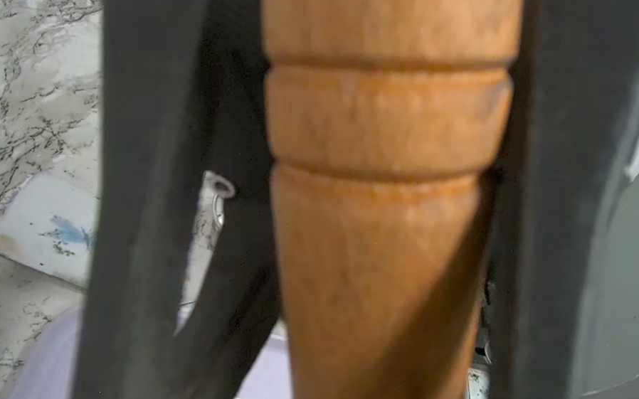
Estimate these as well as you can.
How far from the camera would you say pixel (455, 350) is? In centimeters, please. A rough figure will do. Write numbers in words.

Six centimetres

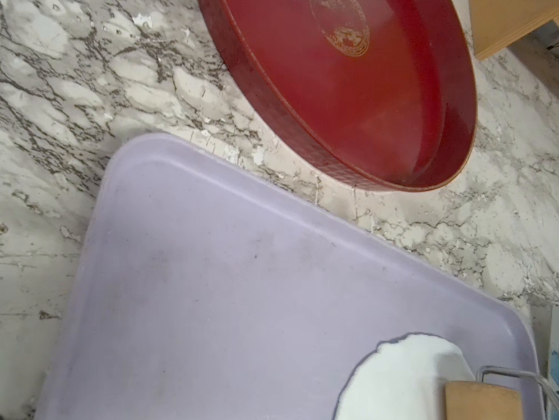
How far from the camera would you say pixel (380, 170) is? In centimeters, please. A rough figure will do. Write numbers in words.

Thirty-two centimetres

